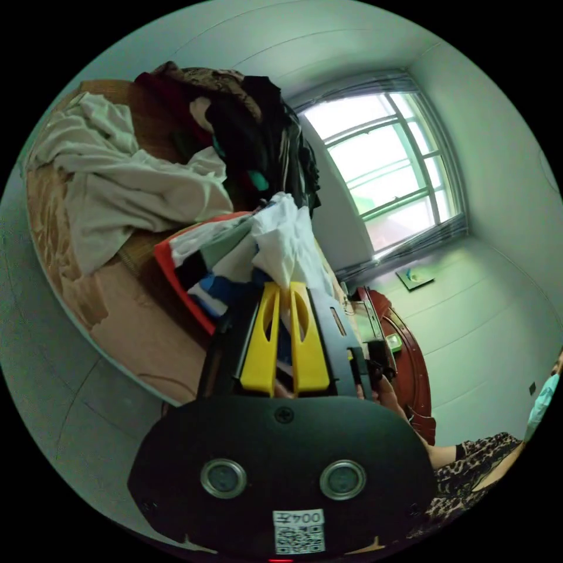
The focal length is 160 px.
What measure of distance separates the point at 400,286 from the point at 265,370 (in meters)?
2.891

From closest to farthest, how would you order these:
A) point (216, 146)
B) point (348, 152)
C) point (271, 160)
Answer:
point (216, 146) → point (271, 160) → point (348, 152)

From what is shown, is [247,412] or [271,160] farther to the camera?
[271,160]

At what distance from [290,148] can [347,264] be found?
98.86 inches

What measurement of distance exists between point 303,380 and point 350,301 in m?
2.475

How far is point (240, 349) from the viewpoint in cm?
7.2

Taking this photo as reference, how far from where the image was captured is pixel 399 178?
6.645 ft

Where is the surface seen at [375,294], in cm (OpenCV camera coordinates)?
(144.4, 12.3, 237.6)

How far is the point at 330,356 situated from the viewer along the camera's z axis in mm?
71

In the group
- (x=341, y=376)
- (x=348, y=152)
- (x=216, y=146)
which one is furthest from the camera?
(x=348, y=152)

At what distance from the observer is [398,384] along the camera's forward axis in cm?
123.0

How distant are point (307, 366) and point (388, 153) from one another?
335.8cm

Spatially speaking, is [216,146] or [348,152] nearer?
[216,146]

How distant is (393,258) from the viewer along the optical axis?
2.515 m

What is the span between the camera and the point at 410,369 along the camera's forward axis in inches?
49.71

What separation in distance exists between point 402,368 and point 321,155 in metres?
2.910

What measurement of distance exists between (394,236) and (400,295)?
3.598 feet

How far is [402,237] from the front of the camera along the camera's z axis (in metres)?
2.446

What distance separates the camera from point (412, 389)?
1103 mm

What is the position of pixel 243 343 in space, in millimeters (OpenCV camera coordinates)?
(-19, 27, 76)

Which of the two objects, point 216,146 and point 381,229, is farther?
point 381,229

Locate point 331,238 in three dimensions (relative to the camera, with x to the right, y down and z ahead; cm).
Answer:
(78.8, -79.2, 260.7)

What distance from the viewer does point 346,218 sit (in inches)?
94.25
